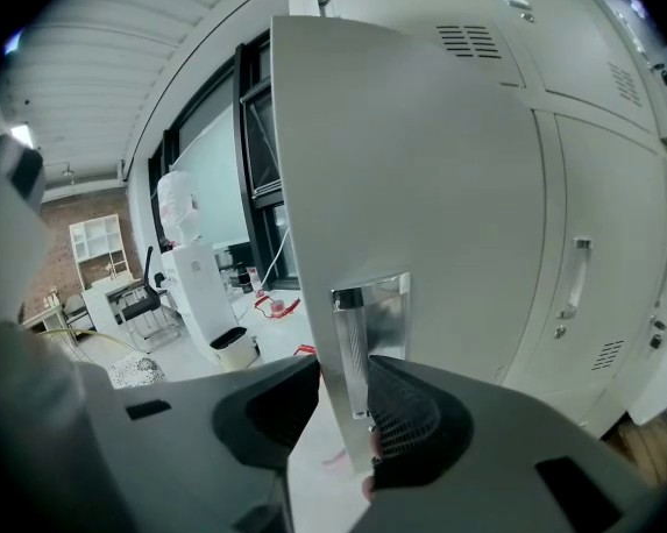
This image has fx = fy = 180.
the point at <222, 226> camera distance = 1.52 meters.
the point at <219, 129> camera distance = 1.23 meters.
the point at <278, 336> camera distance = 0.68 meters.
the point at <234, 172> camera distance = 1.26 meters.
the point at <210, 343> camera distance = 0.97 meters.
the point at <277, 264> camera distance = 1.45 meters.
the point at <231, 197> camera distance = 1.36 meters.
